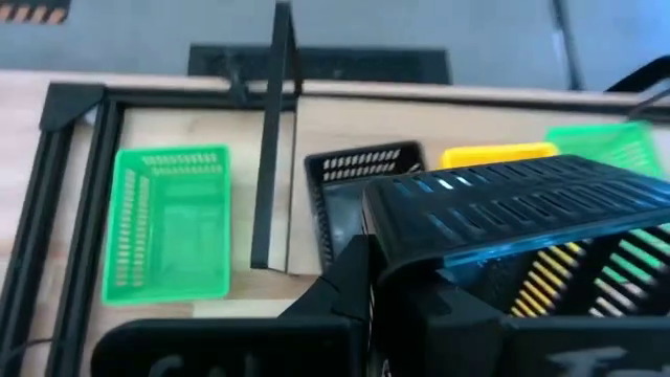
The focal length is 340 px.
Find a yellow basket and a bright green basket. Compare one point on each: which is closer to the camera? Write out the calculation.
Yellow basket: at (464, 156), depth: about 31.3 cm
Bright green basket: at (169, 224), depth: about 38.4 cm
Depths: 31.3 < 38.4
Closer to the camera: yellow basket
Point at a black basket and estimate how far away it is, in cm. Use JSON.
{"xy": [340, 171], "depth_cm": 34.5}
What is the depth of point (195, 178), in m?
0.400
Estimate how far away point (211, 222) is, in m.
0.387
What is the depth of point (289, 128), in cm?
41.7
